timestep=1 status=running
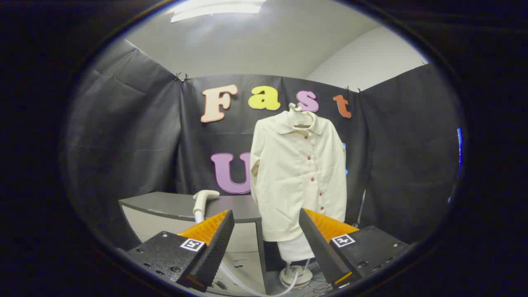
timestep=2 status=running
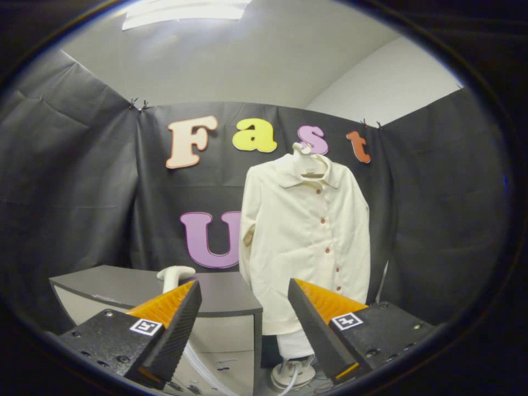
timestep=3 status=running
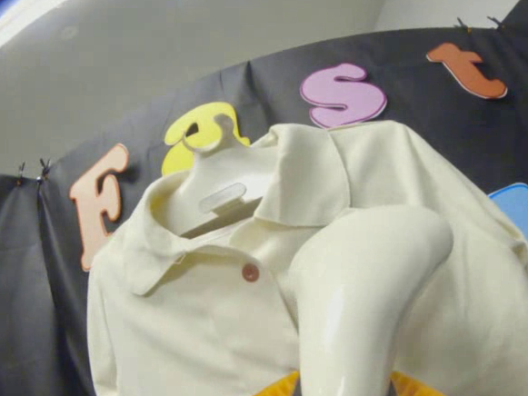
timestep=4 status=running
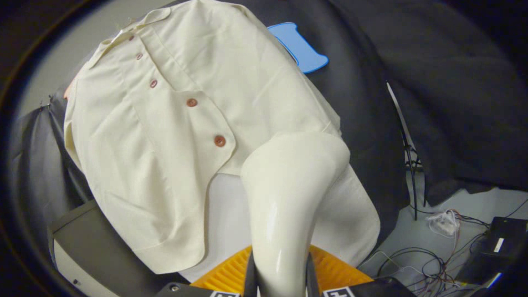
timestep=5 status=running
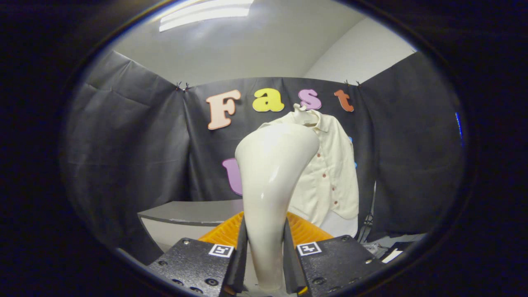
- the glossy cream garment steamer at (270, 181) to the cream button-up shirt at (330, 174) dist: 514 millimetres
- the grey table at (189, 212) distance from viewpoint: 426 millimetres
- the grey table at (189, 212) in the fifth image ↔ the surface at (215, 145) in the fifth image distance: 543 millimetres
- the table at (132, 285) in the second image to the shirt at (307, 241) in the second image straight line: 512 millimetres
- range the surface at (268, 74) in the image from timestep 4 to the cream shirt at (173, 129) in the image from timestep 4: 147 millimetres
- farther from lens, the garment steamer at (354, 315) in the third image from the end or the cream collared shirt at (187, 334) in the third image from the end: The cream collared shirt
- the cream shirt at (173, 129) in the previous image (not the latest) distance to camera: 209 millimetres
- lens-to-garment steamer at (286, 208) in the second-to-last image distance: 106 millimetres
